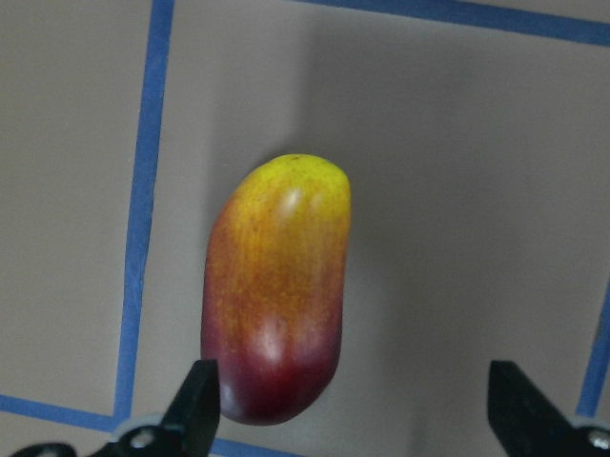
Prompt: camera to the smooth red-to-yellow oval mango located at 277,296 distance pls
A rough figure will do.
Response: 0.17 m

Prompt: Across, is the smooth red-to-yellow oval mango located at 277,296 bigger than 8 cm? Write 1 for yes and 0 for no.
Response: 0

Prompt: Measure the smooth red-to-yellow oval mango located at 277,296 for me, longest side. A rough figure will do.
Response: 0.11 m

